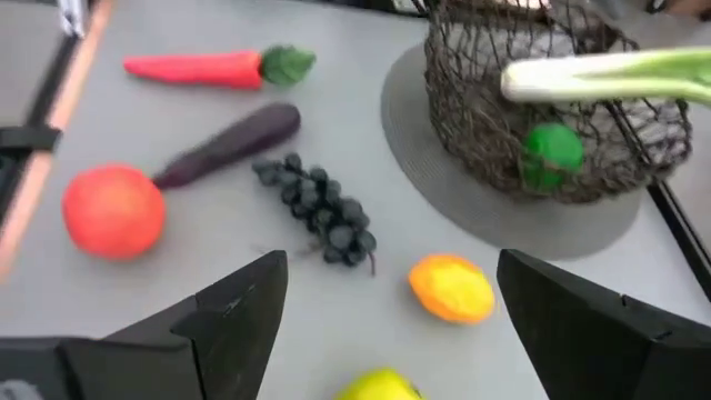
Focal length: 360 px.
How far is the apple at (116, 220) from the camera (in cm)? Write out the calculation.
Physical size ≈ 7.3 cm
Edges: (99, 167), (129, 258)
Apparent size = sqrt((129 - 99)^2 + (258 - 167)^2) = 96 px
Depth = focal length * physical size / apparent size = 360 * 7.3 / 96 = 27.4 cm
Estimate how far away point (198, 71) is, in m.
0.391
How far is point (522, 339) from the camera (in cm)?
9.4
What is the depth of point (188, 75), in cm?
39.1
